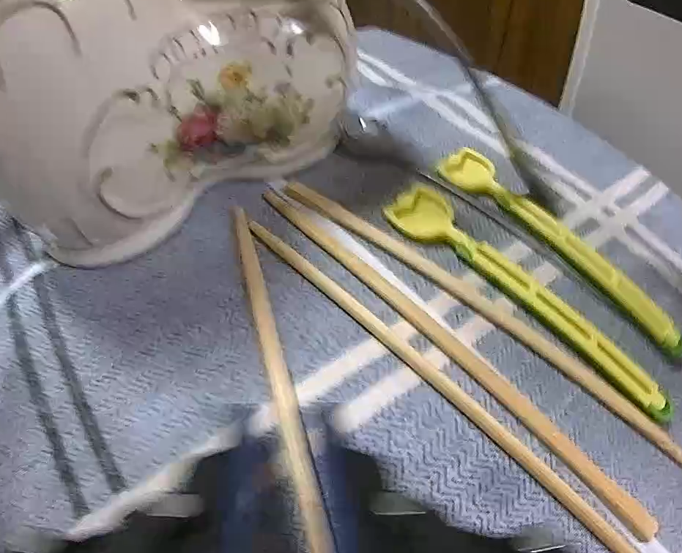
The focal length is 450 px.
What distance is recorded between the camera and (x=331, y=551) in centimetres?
10.4

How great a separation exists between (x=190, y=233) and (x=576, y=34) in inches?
16.11

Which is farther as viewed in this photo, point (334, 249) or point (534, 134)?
point (534, 134)

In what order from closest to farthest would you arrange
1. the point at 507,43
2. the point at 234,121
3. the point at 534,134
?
1. the point at 234,121
2. the point at 534,134
3. the point at 507,43

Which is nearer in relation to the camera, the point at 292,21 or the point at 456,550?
the point at 456,550

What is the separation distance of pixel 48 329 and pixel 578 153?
27.9 centimetres

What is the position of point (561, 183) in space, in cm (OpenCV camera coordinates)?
(11.4, -4.8, 20.9)

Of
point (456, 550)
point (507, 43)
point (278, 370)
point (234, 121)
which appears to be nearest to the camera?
point (456, 550)

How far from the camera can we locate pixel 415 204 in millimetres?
186

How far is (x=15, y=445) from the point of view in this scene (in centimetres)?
11.4

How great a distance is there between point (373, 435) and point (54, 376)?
111mm

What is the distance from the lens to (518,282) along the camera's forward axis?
0.160 m

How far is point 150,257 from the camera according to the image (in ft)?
0.557

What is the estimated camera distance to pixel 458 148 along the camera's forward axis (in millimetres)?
223

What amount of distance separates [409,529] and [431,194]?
0.463ft

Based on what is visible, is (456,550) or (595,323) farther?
(595,323)

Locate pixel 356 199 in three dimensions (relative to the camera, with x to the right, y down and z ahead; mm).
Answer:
(7, -33, 194)

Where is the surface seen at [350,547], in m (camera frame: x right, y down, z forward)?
(0.003, 0.048, 0.071)

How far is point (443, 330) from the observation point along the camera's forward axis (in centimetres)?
14.8

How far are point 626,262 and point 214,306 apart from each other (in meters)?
0.178

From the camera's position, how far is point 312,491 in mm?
115

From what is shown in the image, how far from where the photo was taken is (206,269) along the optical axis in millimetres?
167

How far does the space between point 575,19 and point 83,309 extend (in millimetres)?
464
